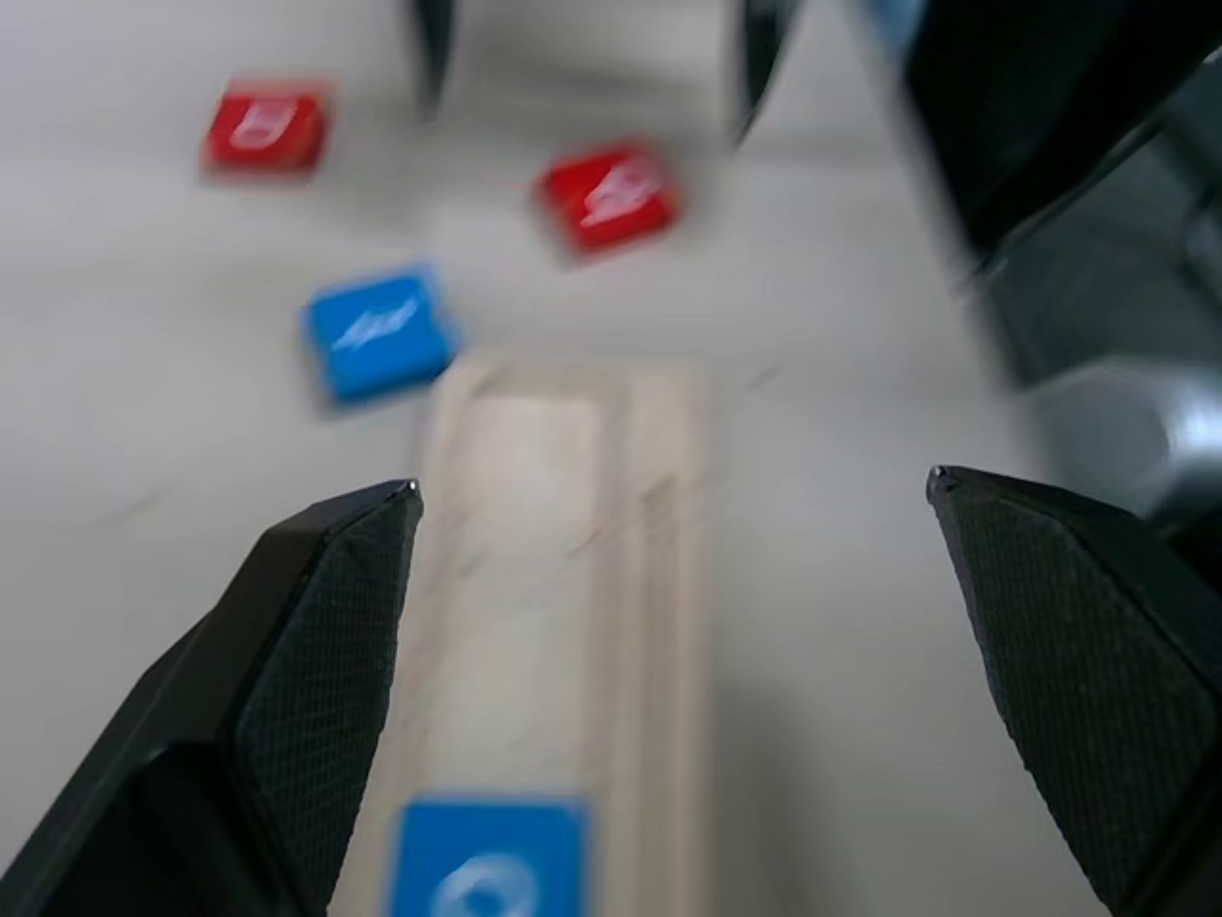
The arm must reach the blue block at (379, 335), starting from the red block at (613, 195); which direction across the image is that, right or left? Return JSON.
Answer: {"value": "left"}
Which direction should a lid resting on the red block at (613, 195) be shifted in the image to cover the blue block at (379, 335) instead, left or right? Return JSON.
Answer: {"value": "left"}
